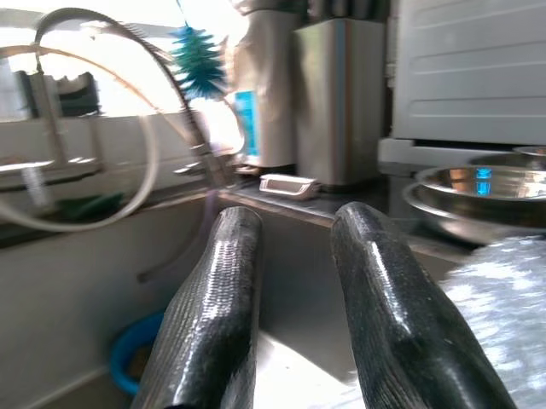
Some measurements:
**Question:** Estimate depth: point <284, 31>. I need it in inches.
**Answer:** Roughly 19.8 in

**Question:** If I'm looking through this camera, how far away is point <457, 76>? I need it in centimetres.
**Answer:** Roughly 62.7 cm

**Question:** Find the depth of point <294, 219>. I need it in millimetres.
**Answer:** Roughly 436 mm

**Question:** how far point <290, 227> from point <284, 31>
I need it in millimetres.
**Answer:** Roughly 286 mm

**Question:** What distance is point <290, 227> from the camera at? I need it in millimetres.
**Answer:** Roughly 444 mm

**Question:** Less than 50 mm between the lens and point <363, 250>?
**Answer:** No

